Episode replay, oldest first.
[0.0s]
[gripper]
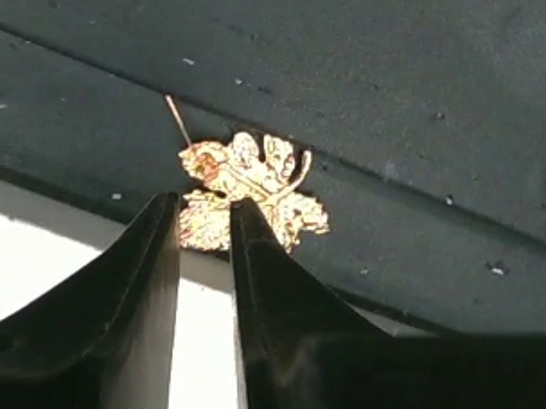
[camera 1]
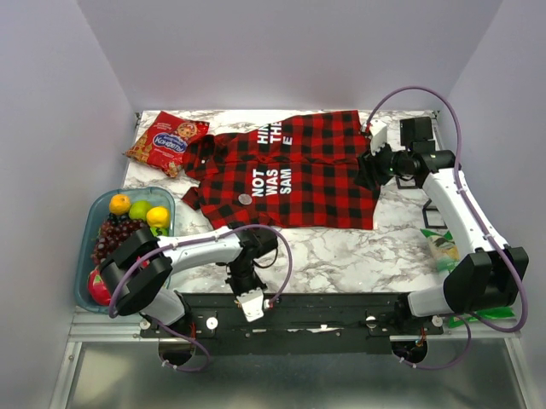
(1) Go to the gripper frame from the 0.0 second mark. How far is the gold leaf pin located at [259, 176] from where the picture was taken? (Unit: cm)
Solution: ~17.0 centimetres
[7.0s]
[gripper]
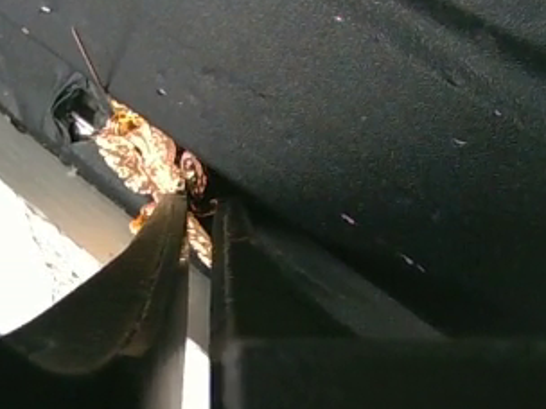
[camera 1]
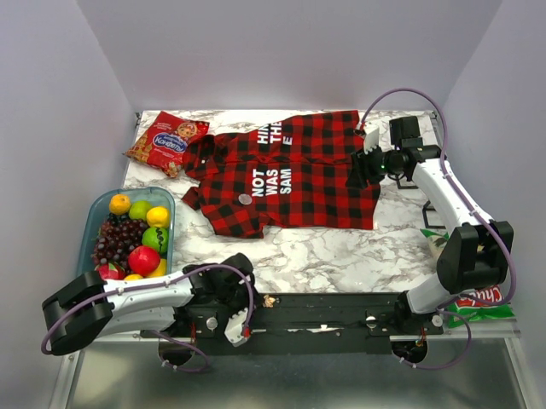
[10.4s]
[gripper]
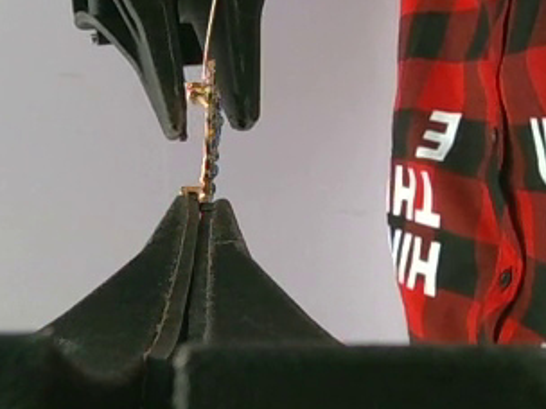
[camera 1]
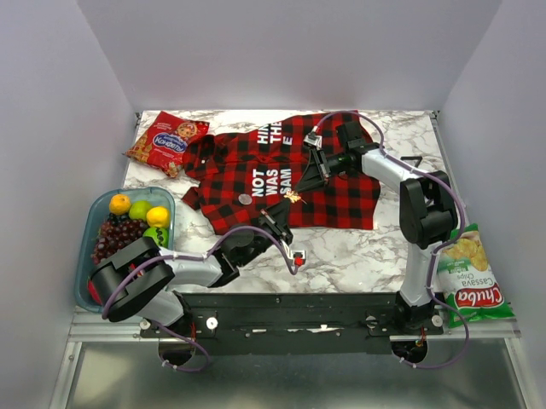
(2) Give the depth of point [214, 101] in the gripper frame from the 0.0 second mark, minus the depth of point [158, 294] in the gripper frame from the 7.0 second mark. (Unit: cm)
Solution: 6.3 centimetres
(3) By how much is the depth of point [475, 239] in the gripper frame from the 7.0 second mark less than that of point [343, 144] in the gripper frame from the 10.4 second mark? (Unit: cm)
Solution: 55.6 centimetres
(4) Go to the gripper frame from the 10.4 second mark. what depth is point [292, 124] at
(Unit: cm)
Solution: ~65.9 centimetres
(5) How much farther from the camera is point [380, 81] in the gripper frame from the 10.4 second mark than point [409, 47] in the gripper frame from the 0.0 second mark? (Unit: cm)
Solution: 50.2 centimetres
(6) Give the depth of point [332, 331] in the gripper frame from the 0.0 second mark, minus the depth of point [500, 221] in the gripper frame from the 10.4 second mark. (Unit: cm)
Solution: -34.3 centimetres
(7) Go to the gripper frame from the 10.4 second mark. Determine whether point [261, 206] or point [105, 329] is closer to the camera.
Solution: point [105, 329]
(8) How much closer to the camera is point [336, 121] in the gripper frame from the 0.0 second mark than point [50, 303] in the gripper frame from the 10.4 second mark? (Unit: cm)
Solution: 49.8 centimetres
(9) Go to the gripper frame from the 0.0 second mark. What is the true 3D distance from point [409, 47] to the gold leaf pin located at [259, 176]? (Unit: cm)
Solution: ~4.6 centimetres
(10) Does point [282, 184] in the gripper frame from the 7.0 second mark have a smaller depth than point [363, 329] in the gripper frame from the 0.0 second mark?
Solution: no
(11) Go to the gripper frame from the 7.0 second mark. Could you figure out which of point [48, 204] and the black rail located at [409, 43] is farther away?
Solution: point [48, 204]
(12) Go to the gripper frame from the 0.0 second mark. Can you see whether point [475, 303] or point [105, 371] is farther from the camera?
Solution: point [475, 303]
